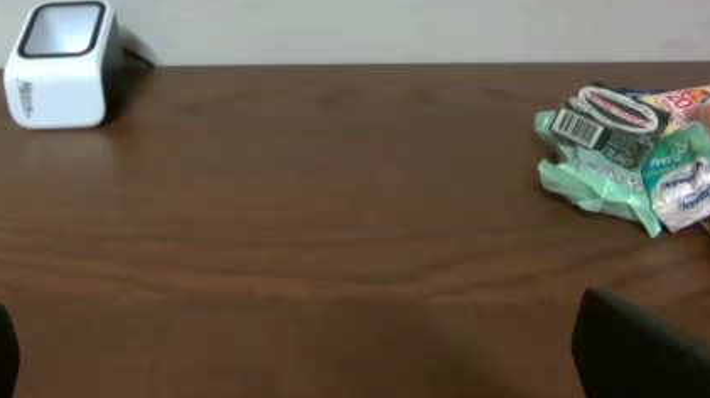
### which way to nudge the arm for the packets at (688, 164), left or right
right

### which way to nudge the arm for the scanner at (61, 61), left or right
left

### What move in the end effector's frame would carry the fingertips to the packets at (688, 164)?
269 mm right, 89 mm down, 255 mm forward

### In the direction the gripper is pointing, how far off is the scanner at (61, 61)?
394 mm

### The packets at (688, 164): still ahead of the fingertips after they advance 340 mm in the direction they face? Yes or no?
no

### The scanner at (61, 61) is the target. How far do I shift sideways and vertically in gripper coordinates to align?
198 mm left, 59 mm down

